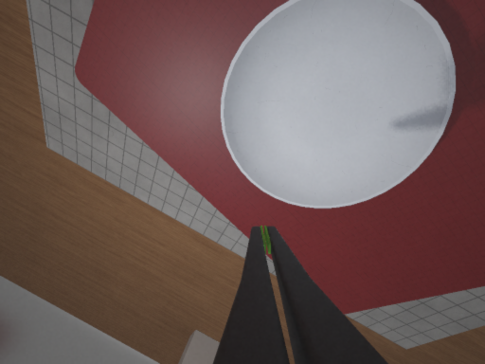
required lateral move for the bowl at (337, 99)	right
fingers-to-bowl at (337, 99) vertical offset, tool frame (mm; use signs: + is up)	78
the spot at pixel (304, 68) lateral offset from the gripper axis (mm; positive means right)	47
delta to the spot at pixel (306, 263) (gripper frame) (mm; count right and up and forward as positive)	89, -150, 190
